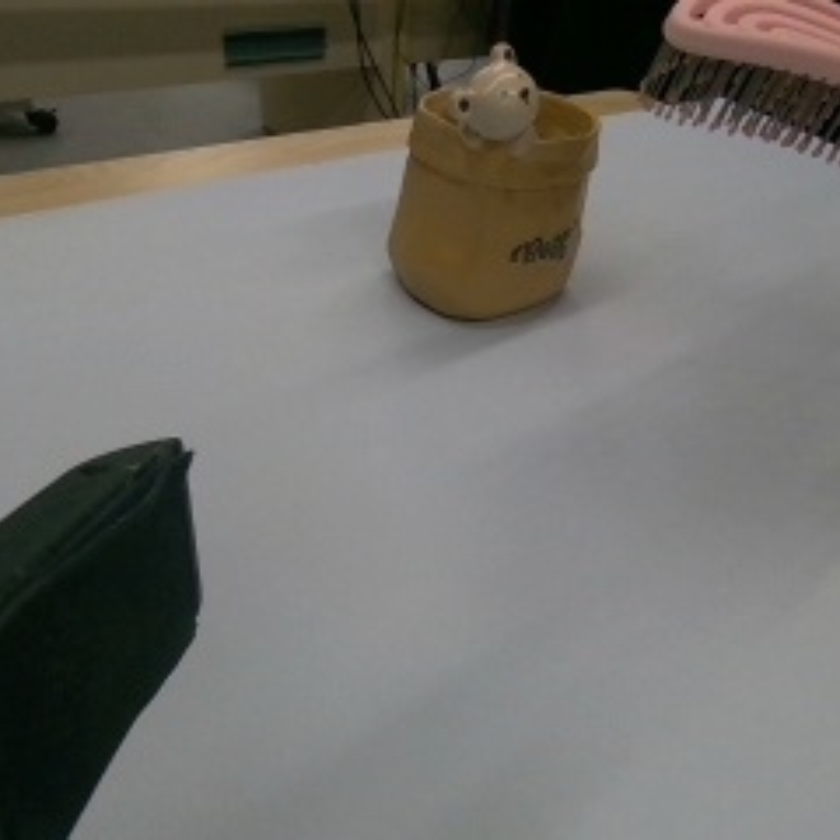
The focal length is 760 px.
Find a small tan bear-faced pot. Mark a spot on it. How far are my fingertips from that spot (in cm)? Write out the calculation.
Where the fingertips would meet: at (541, 470), depth ≈ 11.4 cm
Small tan bear-faced pot: at (484, 236), depth ≈ 29.9 cm
Forward = object depth − fingertip depth = 29.9 − 11.4 = 18.5 cm
Right of the fingertips ≈ -0.7 cm
Down from the fingertips ≈ -8.0 cm
Distance = √(forward² + right² + down²) = √(18.5² + (-0.7)² + (-8.0)²) = 20.2 cm
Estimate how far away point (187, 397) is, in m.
0.27
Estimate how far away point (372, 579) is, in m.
0.22
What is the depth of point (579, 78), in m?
1.48
